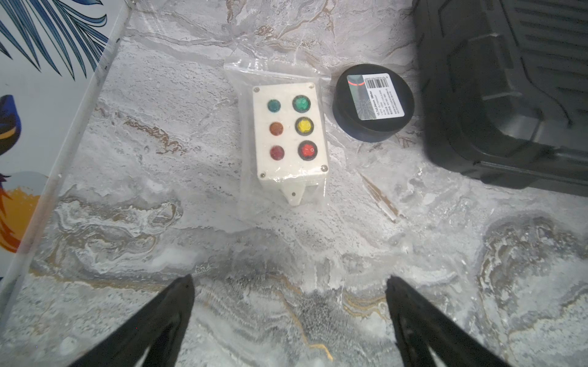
1. For the next grasp on the black round puck, shift left or shift right? Return JSON.
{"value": "right"}
2. Approach-axis distance from fingertips to the black round puck, please. Answer in inches. Return JSON.
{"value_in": 6.2}
